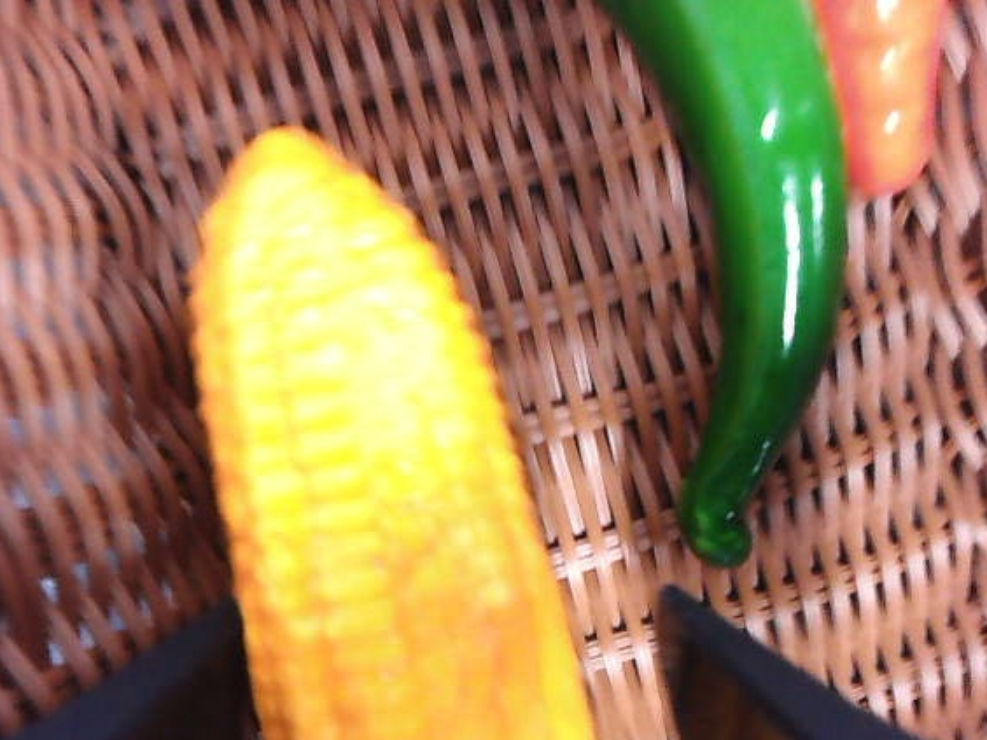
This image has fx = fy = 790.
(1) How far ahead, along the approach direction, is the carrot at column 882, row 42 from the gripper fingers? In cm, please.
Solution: about 2.9 cm
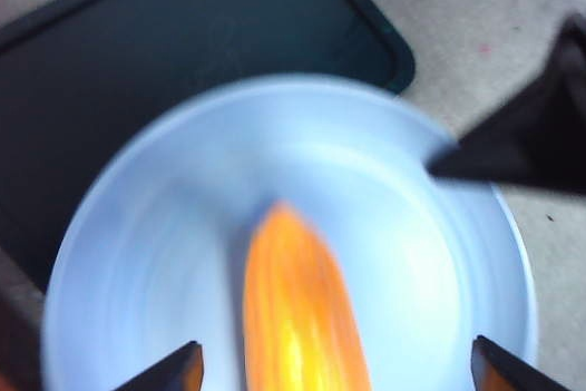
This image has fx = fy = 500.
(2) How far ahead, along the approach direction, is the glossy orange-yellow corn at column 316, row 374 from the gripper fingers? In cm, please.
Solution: about 6.6 cm
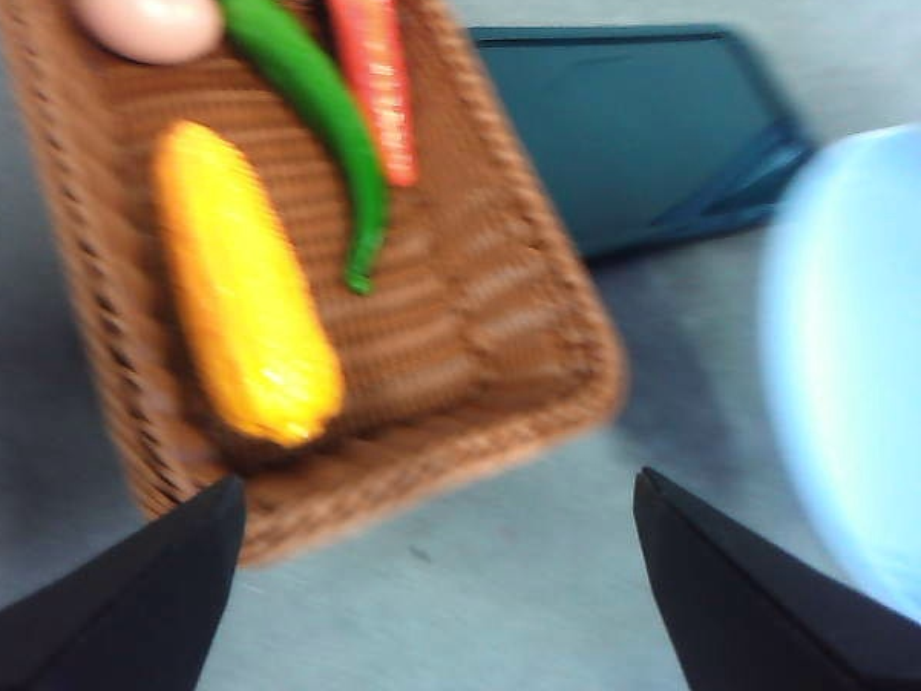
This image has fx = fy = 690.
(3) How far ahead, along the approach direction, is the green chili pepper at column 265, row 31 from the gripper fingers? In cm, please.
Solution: about 25.4 cm
